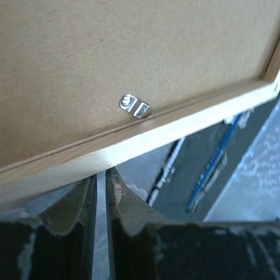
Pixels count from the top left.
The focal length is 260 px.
[request] How far from the tips of my gripper is the metal clip at (135, 106)? Report lengths in centimetres. Just the number.
[reply] 4.2
